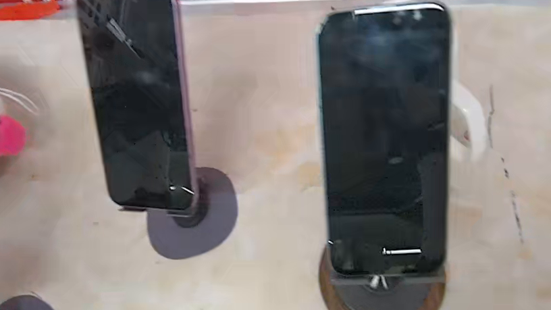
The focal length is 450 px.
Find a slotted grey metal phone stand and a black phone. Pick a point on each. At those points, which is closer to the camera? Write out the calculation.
Slotted grey metal phone stand: at (184, 238), depth: about 39.0 cm
Black phone: at (130, 25), depth: about 29.2 cm
Compare the depths: 29.2 < 39.0
Answer: black phone
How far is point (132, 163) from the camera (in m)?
0.33
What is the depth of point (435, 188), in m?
0.26
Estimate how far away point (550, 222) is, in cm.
34.2
